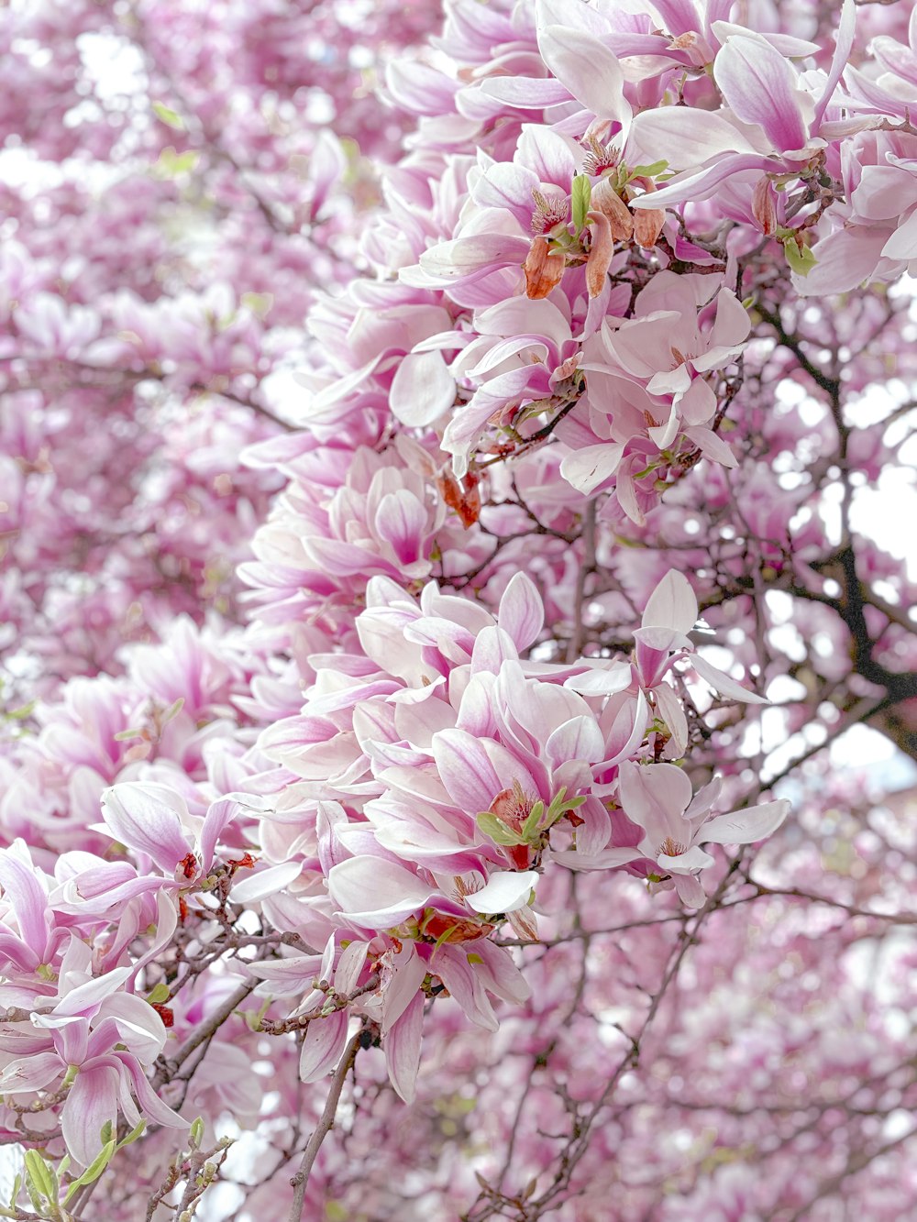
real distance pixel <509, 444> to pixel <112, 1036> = 0.41m
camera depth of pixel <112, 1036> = 0.91m
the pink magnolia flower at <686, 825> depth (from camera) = 0.90m
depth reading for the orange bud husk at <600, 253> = 0.91m
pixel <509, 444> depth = 1.01m
